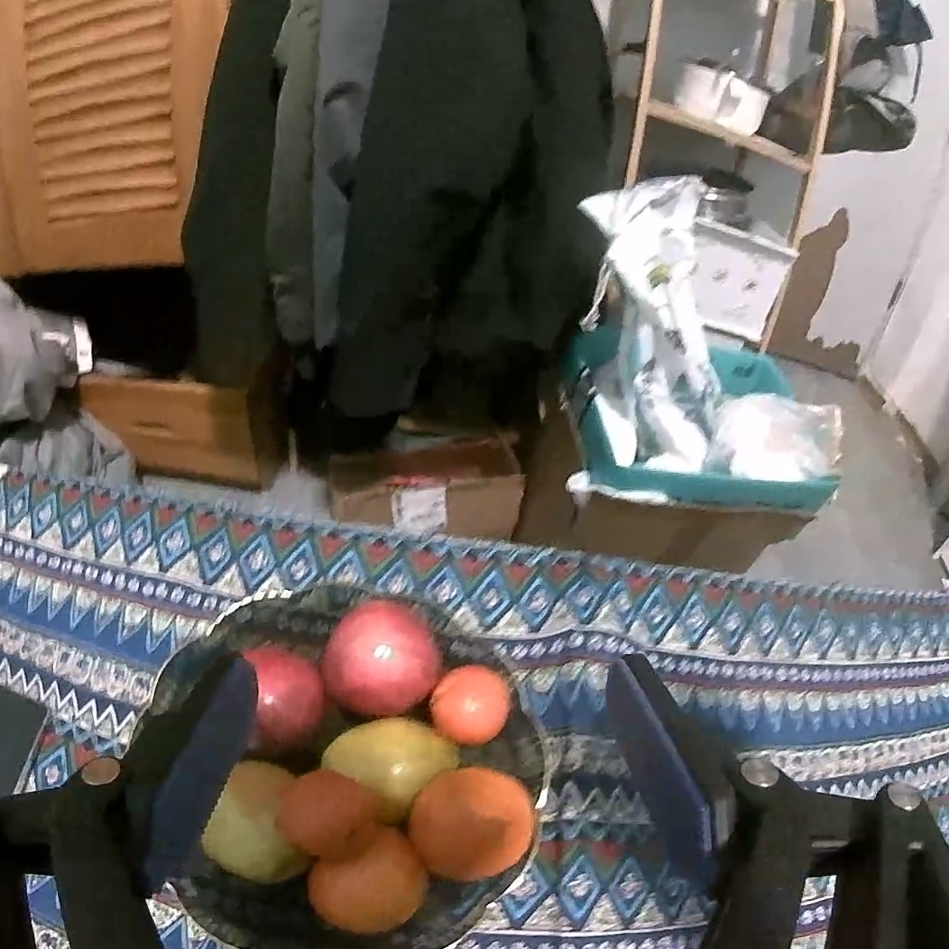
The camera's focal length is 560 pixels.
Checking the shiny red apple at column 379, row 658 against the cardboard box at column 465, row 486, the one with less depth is the shiny red apple.
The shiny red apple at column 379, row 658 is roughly 7 centimetres across.
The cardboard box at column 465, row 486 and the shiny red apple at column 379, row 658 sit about 51 centimetres from each other.
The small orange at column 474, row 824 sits 24 centimetres from the camera.
